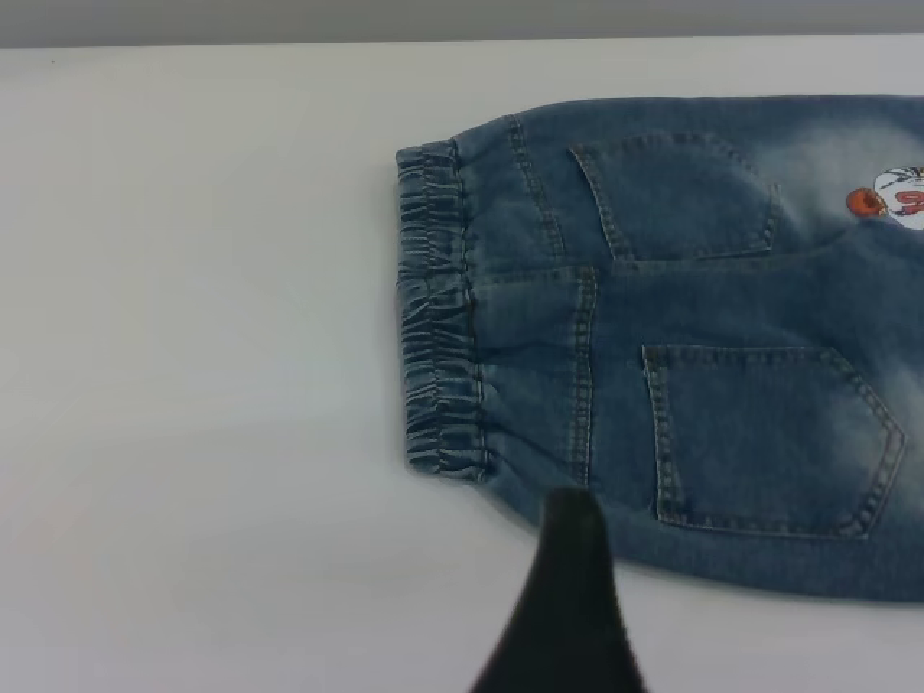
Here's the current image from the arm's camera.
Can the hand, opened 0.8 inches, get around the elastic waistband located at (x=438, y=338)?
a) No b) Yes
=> a
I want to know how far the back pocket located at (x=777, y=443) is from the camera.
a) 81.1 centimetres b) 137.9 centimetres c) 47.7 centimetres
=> c
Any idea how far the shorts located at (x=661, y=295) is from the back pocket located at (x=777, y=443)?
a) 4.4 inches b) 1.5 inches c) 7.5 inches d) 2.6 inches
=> a
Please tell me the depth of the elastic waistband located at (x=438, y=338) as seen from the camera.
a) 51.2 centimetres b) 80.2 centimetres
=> a
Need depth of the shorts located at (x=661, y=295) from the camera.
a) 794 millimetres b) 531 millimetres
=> b
